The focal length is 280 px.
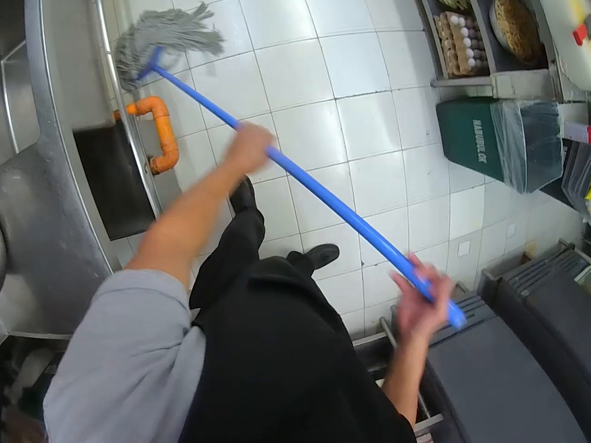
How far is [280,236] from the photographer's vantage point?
1403 mm

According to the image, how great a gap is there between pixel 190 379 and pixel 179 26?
1368 mm

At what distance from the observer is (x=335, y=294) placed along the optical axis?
151.5 cm

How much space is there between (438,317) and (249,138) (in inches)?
21.31

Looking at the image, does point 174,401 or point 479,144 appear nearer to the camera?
point 174,401

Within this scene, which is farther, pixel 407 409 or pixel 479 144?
pixel 479 144

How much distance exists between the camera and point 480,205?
1572mm

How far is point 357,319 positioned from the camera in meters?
1.711

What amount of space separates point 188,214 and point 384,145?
3.806ft

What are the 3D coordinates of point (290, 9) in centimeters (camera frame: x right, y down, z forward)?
(1.9, -97.8, 102.9)

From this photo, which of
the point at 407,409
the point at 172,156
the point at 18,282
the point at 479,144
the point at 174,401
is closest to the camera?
the point at 174,401

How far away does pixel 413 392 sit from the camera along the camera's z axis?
1.358 feet

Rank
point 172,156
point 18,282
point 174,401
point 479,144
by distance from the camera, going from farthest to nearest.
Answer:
point 479,144 → point 172,156 → point 18,282 → point 174,401

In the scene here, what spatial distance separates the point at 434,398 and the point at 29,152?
1.705 metres

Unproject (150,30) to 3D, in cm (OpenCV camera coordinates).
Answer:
(-63.4, -89.5, 94.2)

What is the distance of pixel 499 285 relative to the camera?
1.455 meters

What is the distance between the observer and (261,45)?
1.087 metres

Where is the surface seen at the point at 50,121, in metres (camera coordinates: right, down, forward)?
(-0.442, -0.187, 0.343)

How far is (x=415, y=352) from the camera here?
43.3 centimetres

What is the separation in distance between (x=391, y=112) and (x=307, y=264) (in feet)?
2.892

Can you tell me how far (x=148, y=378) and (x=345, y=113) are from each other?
4.271 feet

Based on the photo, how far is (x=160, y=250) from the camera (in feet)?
1.189
